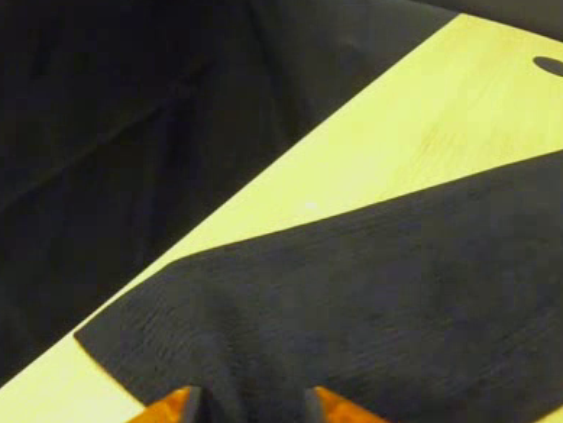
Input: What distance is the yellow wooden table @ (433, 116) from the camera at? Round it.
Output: 29 cm.
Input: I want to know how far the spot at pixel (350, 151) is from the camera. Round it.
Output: 25 cm.
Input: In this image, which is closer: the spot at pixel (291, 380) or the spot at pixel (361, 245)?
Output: The spot at pixel (291, 380).
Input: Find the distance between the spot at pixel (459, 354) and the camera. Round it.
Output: 14 cm.
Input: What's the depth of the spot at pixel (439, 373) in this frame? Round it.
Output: 14 cm.
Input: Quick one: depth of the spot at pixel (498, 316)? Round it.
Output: 16 cm.
